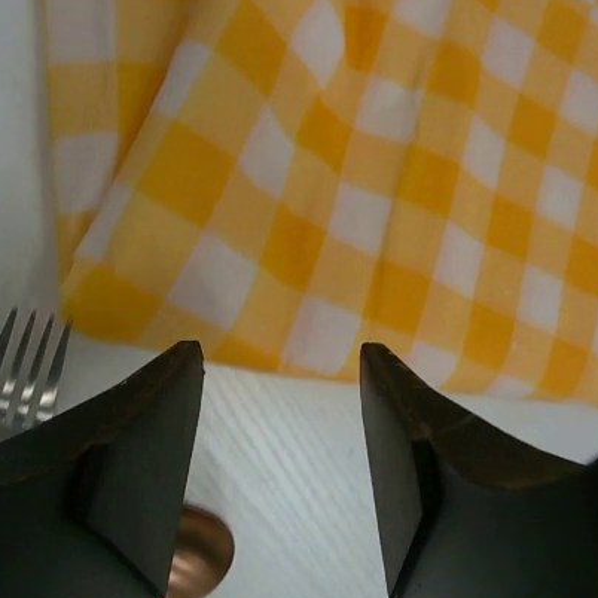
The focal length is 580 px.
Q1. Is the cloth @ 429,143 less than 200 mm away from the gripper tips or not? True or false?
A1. true

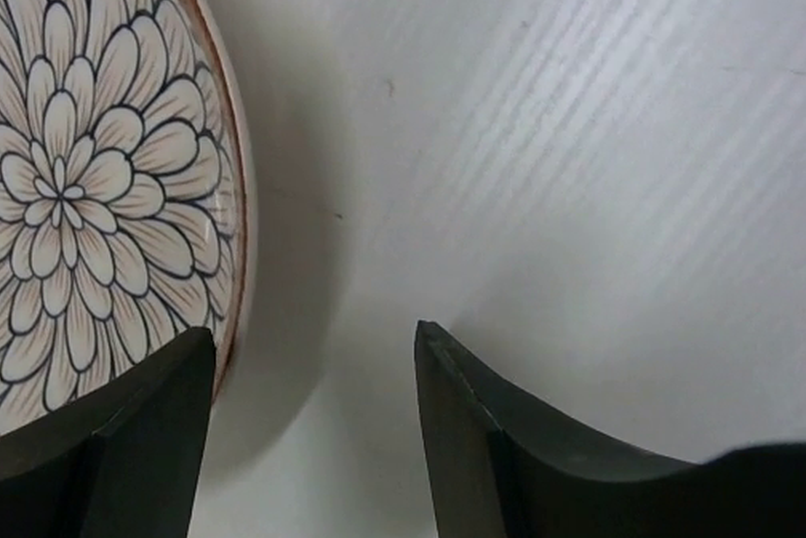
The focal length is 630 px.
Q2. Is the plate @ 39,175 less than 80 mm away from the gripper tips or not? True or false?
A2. false

